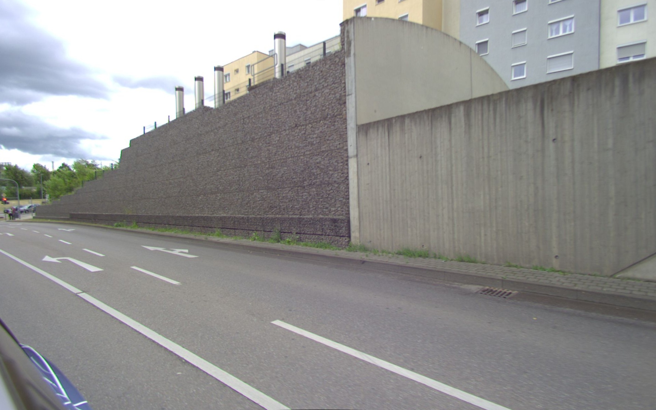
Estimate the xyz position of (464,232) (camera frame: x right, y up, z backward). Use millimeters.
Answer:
(2910, -571, -7024)

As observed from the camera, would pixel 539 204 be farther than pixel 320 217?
No

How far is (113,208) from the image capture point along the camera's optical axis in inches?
1047

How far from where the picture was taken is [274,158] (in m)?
12.2

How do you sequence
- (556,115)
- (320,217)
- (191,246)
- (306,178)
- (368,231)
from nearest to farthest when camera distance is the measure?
1. (556,115)
2. (368,231)
3. (320,217)
4. (306,178)
5. (191,246)

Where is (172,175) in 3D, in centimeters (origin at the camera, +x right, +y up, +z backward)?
(-842, 152, -1904)

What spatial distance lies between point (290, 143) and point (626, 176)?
8729mm

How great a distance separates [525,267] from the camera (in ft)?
20.4

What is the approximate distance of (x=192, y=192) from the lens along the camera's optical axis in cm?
1711

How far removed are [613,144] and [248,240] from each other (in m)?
10.6

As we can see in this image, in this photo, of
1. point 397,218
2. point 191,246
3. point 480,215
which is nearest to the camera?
point 480,215

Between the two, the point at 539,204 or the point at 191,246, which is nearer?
the point at 539,204

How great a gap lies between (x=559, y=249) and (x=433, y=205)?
2.43 metres

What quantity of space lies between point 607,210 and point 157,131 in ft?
73.7

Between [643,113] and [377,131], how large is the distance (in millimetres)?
4805

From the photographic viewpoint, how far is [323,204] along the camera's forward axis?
33.5 ft

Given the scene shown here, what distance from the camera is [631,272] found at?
518 centimetres

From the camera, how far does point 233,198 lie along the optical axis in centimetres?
1411

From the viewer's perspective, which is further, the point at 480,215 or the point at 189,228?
the point at 189,228

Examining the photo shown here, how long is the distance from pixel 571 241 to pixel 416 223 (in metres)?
2.87

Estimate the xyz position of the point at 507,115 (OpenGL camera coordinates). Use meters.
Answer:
(3.45, 1.61, -6.37)

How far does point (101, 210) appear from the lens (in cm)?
2881

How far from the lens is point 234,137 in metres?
14.5
